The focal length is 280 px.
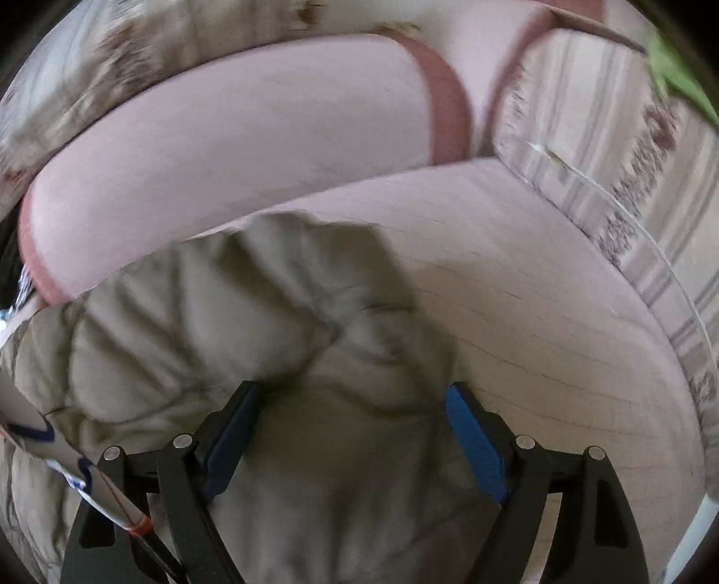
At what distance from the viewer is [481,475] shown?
0.072 m

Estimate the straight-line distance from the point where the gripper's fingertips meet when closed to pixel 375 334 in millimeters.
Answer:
26

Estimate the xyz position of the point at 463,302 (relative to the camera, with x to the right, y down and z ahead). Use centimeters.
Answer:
(9.3, -0.6, 22.5)

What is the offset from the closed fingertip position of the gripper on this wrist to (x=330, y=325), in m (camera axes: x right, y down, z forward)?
(-0.013, -0.029, 0.009)

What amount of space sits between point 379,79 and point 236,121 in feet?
0.653

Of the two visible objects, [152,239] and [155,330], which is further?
[152,239]

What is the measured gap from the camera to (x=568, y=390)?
174 millimetres

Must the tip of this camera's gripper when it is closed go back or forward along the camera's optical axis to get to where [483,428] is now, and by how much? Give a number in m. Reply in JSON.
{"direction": "back", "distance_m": 0.050}

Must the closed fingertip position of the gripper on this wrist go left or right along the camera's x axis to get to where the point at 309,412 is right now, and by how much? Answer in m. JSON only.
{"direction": "left", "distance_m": 0.022}

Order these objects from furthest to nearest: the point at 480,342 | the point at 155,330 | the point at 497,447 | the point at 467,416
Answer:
the point at 480,342 > the point at 155,330 > the point at 467,416 > the point at 497,447

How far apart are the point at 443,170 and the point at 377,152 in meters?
0.103

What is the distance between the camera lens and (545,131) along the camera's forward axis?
0.270 m

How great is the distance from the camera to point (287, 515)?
3.49 inches

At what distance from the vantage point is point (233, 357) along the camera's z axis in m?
0.125

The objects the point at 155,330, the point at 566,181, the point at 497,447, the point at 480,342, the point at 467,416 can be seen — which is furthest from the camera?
the point at 566,181

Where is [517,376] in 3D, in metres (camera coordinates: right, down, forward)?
(0.126, 0.053, 0.185)

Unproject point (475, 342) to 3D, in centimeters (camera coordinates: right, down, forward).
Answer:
(9.5, 2.6, 20.4)

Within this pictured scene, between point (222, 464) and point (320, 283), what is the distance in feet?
0.309

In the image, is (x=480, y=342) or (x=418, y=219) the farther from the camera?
(x=418, y=219)

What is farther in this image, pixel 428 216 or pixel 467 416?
pixel 428 216

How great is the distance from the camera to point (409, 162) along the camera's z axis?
369mm

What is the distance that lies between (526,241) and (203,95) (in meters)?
0.434

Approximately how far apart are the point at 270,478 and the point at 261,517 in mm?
20

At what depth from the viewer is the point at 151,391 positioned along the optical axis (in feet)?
0.378

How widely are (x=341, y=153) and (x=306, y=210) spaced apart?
104mm

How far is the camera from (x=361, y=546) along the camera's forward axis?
0.086 m

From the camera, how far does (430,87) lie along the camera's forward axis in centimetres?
30.5
